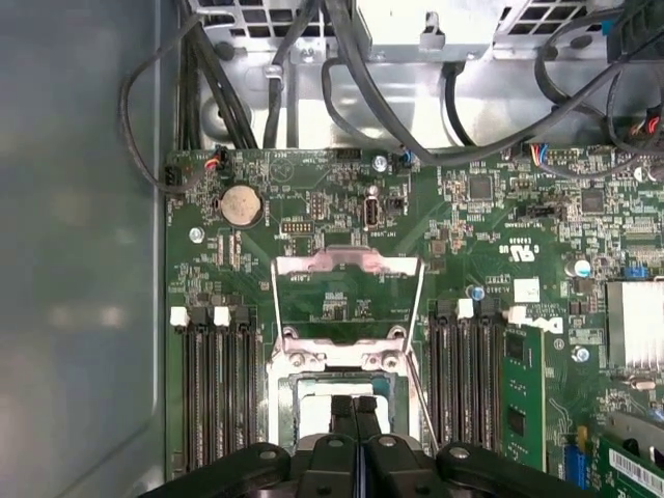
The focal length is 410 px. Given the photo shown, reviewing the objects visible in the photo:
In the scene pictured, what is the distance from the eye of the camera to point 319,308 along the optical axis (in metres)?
0.209

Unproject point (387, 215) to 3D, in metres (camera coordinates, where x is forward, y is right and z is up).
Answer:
(0.211, 0.030, 0.020)

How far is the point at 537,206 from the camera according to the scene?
0.201 m

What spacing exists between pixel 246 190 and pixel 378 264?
0.247 feet

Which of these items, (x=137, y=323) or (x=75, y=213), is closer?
(x=75, y=213)

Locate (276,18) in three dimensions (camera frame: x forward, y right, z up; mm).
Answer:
(204, -26, 118)

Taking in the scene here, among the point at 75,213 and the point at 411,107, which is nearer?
the point at 75,213

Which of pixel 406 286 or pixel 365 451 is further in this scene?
pixel 406 286

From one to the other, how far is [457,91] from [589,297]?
5.11 inches

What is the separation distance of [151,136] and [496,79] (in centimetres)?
18.7

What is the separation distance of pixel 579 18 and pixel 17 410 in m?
0.280

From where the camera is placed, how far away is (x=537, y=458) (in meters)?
0.176

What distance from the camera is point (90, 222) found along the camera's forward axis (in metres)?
0.150

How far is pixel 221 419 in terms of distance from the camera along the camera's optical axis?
20.6cm

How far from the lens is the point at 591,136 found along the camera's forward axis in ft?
0.736

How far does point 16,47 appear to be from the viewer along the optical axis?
0.368 ft

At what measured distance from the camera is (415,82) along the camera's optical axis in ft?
0.749

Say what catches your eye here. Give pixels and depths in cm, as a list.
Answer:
- motherboard (311, 208): 21.2 cm
